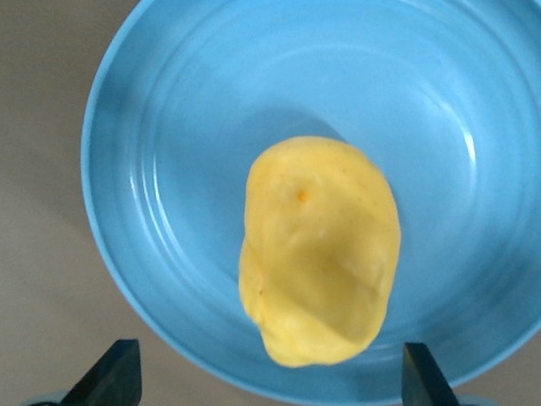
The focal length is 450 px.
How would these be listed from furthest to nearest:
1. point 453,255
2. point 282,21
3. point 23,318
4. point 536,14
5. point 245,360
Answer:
point 23,318 > point 245,360 > point 453,255 > point 282,21 > point 536,14

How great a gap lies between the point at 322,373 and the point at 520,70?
0.15m

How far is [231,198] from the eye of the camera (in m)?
0.19

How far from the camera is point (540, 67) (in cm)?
14.9

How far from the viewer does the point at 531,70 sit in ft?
0.49

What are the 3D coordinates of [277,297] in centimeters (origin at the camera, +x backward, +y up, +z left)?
(-15.6, -3.2, -0.3)

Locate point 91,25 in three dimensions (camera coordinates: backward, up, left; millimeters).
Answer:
(-182, 71, 71)

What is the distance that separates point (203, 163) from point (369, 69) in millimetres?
76

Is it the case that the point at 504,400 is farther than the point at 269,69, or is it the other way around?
the point at 504,400

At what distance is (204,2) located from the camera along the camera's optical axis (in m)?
0.16

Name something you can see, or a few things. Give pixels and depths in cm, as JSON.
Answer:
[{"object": "potato", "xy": [320, 252], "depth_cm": 15.0}]

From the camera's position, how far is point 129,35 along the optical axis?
15.9cm

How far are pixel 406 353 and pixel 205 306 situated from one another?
99 millimetres

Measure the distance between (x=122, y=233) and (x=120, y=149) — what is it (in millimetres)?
37

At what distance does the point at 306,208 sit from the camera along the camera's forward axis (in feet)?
0.49

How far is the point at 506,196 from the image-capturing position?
17.1 centimetres

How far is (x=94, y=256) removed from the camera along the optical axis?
220 mm

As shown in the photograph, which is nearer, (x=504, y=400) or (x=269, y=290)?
(x=269, y=290)
